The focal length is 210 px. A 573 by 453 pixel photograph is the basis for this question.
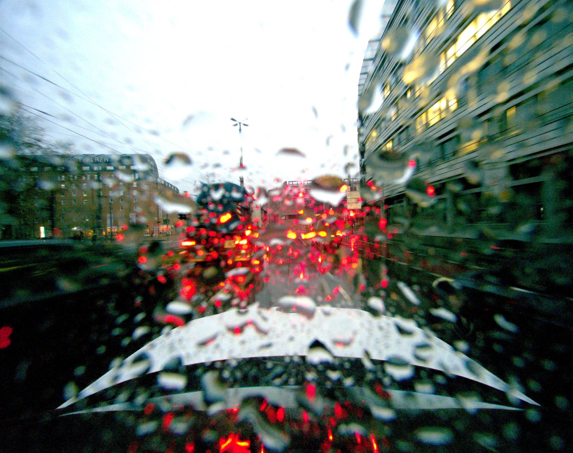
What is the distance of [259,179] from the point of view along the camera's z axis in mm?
9301

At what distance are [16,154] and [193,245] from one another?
4.89 metres

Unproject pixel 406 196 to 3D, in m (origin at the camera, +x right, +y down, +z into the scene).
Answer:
(11.96, -2.88, 22.17)

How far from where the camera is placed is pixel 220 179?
912 cm

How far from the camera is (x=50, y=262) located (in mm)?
2138

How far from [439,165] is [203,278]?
1296cm

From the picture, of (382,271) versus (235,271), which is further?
(382,271)

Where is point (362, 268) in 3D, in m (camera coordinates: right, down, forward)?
(11.70, 6.90, 34.87)

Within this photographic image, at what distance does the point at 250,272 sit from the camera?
8057mm

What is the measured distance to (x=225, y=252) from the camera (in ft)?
27.2

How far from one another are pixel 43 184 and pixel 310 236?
3567 cm

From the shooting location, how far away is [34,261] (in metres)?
2.12

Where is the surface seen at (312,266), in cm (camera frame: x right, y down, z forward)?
(146, 275, 1440)

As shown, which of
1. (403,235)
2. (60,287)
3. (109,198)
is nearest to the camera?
(60,287)

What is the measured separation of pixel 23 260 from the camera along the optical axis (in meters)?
1.96

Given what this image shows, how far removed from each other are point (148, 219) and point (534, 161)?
287ft

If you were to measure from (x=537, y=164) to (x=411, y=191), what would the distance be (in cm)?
1224

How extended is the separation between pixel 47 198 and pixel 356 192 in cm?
4412

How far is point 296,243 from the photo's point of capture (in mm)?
14420

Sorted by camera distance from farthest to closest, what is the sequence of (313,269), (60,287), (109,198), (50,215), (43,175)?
(109,198), (50,215), (43,175), (313,269), (60,287)

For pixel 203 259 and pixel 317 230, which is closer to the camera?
pixel 203 259

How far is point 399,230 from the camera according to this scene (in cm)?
2389
